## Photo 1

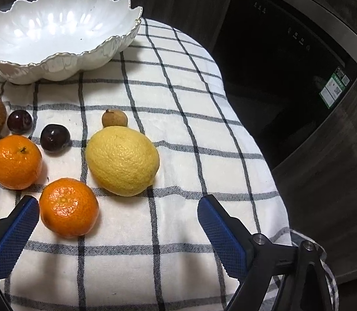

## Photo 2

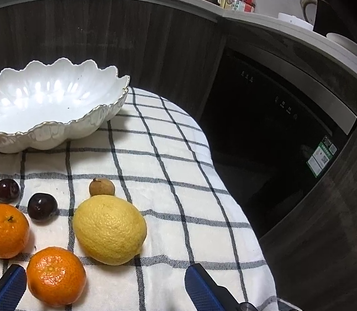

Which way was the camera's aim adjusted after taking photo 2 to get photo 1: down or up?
down
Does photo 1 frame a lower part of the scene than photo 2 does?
yes
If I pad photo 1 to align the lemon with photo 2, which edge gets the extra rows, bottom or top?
top
